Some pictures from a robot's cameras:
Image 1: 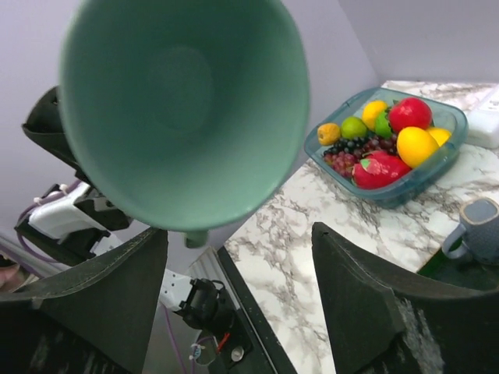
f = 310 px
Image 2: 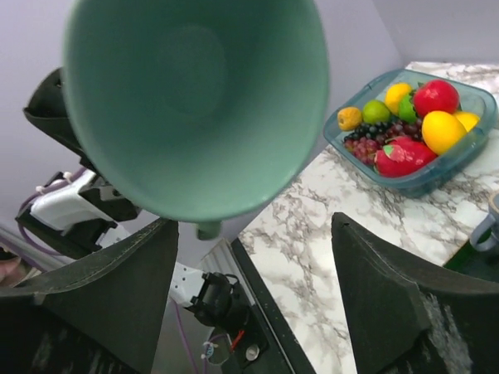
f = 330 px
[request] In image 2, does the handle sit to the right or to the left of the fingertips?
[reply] right
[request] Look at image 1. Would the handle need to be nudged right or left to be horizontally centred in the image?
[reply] left
